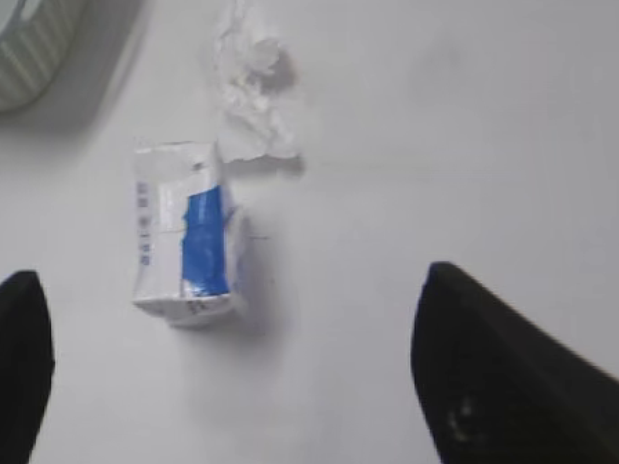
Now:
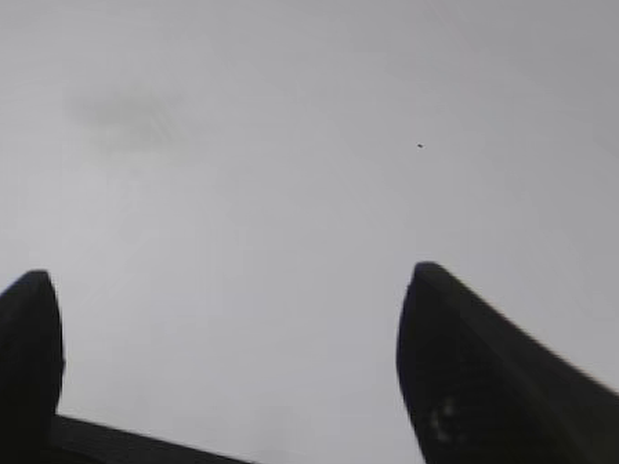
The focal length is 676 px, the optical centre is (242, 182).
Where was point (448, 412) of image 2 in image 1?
on the gripper
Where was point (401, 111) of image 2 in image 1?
hidden
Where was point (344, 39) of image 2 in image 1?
hidden
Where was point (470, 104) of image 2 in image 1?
hidden
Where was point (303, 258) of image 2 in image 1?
out of view
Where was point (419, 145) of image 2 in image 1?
out of view
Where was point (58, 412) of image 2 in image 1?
on the gripper
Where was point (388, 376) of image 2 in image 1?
out of view
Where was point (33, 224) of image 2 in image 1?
out of view
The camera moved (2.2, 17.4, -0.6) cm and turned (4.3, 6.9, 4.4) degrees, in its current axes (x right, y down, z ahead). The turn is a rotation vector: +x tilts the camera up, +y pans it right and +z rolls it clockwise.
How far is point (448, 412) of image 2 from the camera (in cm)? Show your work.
In image 1: it moves with the camera, so can't triangulate
Depth ≈ 10.1 cm
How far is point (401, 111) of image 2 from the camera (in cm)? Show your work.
In image 1: hidden, so can't triangulate
Depth ≈ 32.2 cm
